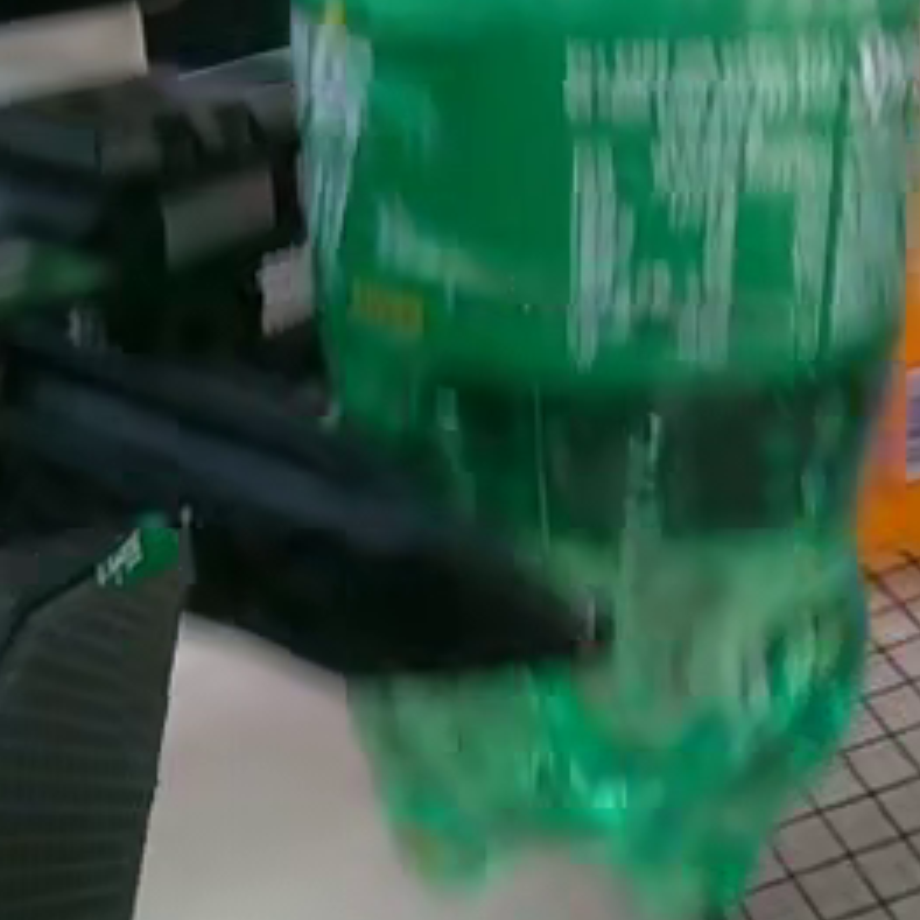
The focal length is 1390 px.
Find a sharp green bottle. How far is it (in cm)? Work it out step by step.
Location: (557, 351)
Edge pixels: (316, 272), (904, 272)
Apparent span = 904 - 316 = 588 px
True span ≈ 5.8 cm
Depth = focal length · true span / apparent span = 1390 · 5.8 / 588 = 13.7 cm
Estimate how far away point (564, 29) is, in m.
0.115
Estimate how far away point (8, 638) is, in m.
0.073
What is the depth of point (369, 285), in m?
0.134
